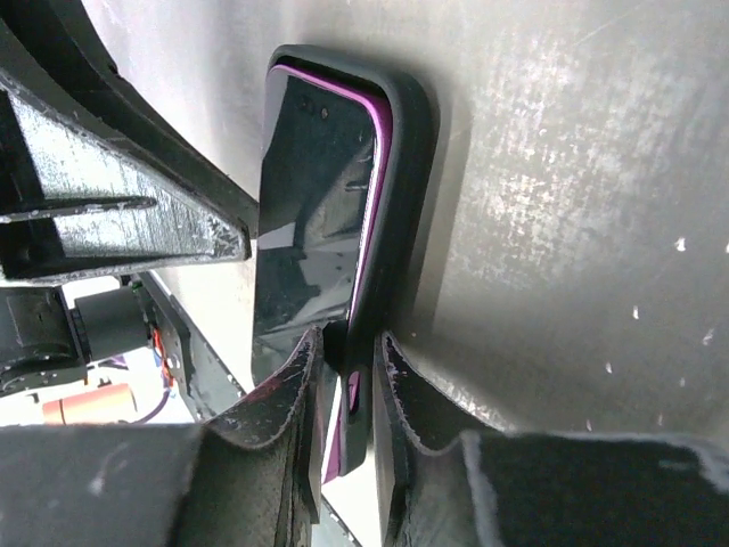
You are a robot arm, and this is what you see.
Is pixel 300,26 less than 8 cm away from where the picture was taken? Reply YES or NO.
NO

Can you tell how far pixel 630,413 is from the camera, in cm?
about 9.2 cm

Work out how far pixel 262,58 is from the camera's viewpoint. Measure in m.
about 0.174 m

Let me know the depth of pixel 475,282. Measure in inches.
about 4.6 in

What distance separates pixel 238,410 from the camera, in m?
about 0.082 m

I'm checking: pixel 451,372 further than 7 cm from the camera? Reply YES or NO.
YES

